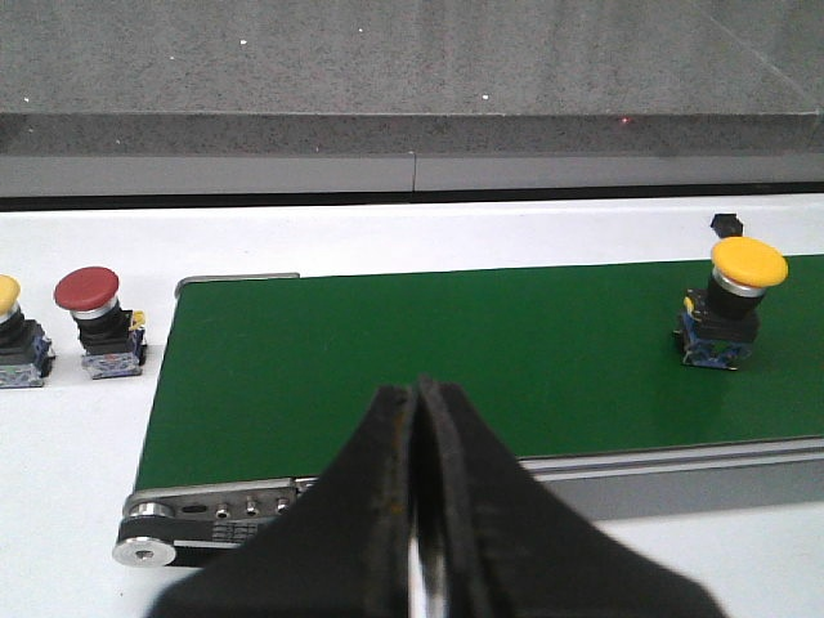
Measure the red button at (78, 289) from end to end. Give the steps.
True size ≈ 3.7 cm
Edges: (56, 289), (117, 289)
Apparent size = 117 - 56 = 61 px
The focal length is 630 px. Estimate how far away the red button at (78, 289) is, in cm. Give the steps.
Distance = focal length * true size / apparent size = 630 * 3.7 / 61 = 38.2 cm
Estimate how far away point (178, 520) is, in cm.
29.6
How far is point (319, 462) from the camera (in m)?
0.320
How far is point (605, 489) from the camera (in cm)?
36.4
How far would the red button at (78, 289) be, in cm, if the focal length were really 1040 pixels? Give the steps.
Distance = focal length * true size / apparent size = 1040 * 3.7 / 61 = 63.1 cm
